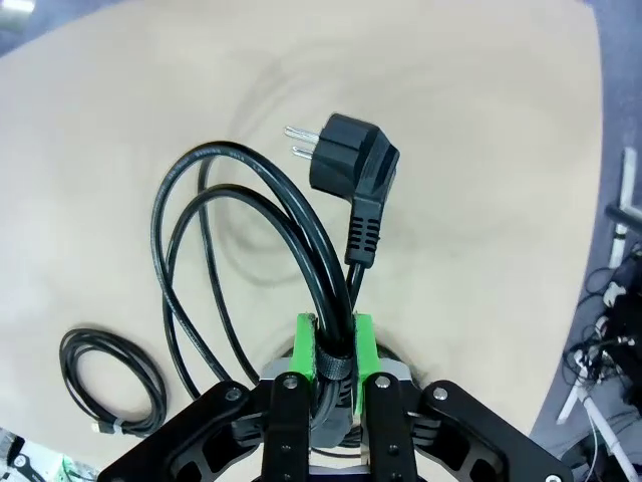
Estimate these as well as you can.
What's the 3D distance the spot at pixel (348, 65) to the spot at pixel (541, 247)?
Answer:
My estimate is 214 millimeters.
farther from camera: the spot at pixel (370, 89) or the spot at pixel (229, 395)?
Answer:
I think the spot at pixel (370, 89).
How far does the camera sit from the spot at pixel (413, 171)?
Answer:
Somewhere near 259 millimeters.
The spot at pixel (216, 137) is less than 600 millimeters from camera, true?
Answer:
Yes.
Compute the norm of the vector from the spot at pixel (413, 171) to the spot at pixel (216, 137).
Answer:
Close to 150 millimeters.
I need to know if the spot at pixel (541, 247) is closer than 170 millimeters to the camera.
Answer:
No.
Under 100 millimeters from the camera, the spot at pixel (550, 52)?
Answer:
No.
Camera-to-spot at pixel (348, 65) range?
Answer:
I'd say 235 millimeters.
